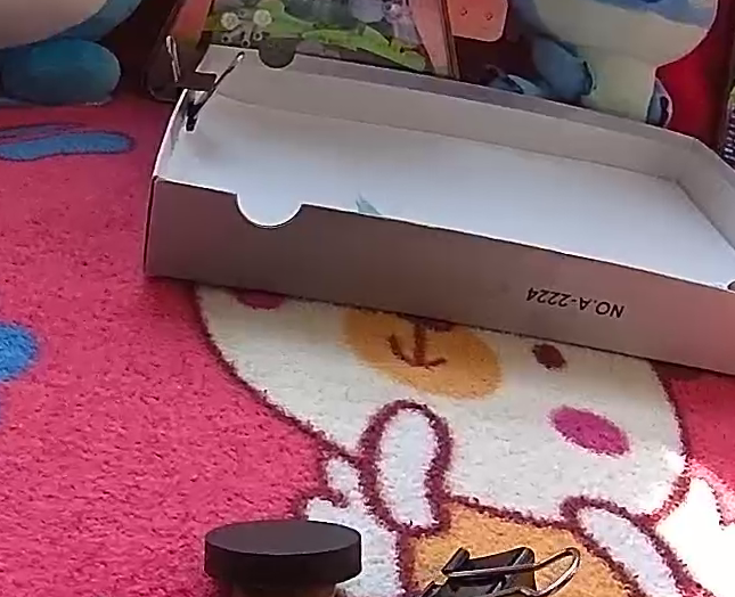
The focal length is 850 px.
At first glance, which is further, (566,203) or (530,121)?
(530,121)

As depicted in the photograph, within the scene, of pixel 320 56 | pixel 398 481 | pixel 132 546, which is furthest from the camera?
pixel 320 56

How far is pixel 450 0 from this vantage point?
498 millimetres

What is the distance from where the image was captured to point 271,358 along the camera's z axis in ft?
0.842

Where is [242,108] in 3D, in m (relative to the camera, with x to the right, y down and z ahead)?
(-0.066, -0.105, 0.456)

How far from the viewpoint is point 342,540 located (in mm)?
171

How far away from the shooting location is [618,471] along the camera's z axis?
24.5 cm

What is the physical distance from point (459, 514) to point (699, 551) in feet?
0.240

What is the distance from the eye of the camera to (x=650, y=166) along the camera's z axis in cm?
51.1

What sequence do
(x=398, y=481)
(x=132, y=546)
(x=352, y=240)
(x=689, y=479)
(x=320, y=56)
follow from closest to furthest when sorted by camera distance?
(x=132, y=546), (x=398, y=481), (x=689, y=479), (x=352, y=240), (x=320, y=56)

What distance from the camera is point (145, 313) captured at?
26.4cm

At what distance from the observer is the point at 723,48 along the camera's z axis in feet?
1.959

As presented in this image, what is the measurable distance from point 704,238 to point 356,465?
0.992ft

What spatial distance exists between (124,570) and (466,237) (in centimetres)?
15.7

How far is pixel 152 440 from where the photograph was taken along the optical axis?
21.3 centimetres

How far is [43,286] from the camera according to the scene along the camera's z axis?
0.266 m

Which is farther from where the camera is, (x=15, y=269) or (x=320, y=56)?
(x=320, y=56)

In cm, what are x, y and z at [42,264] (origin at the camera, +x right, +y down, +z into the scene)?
(-11.0, -1.3, 27.6)

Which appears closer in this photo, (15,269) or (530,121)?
(15,269)

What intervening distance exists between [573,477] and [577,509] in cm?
1.4

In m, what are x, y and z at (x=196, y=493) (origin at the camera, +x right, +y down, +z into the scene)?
(-0.041, 0.047, 0.199)

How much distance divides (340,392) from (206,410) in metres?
0.041

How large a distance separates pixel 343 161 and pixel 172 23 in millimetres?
136
